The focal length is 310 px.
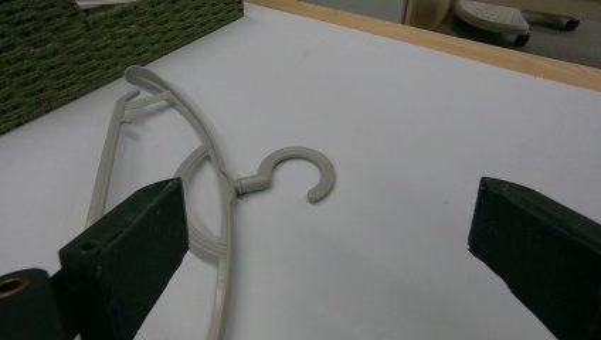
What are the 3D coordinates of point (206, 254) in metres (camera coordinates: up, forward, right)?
(-0.059, 0.214, -0.065)

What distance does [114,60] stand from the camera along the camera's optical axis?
1.232 ft

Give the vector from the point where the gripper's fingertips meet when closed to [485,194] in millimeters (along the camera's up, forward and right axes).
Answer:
(0, -28, 42)

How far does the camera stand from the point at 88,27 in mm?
343

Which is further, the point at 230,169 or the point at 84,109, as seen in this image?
the point at 84,109

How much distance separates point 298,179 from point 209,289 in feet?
0.353

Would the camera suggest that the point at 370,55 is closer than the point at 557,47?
Yes

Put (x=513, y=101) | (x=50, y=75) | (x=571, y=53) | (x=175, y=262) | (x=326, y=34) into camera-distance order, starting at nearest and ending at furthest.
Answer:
(x=175, y=262) → (x=513, y=101) → (x=50, y=75) → (x=326, y=34) → (x=571, y=53)

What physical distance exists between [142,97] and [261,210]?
0.750 feet

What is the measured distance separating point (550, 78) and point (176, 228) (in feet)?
1.453

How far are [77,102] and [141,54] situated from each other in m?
0.098

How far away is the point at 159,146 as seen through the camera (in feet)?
0.973

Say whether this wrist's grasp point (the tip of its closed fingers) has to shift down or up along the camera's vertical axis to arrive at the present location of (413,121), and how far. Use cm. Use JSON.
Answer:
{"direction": "up", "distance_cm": 5.4}

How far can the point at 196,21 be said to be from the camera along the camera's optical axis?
43.9 cm

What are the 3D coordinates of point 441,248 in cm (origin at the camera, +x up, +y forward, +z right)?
(-5.3, 20.7, 9.5)

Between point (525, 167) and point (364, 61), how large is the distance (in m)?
0.211

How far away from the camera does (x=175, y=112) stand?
333mm

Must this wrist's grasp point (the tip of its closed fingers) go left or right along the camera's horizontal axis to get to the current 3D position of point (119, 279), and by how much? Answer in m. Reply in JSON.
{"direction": "left", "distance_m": 0.045}

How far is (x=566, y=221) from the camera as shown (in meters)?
0.066

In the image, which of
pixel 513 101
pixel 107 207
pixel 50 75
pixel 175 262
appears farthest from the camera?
pixel 50 75

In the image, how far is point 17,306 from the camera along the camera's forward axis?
0.164ft

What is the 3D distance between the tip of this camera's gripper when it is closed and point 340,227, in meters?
0.118

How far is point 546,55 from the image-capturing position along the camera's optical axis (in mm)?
1420

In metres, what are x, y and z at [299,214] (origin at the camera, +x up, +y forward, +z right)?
(-0.034, 0.233, 0.000)

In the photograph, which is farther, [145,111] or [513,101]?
[145,111]

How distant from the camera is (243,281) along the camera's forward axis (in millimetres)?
201

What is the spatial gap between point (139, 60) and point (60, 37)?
0.282 ft
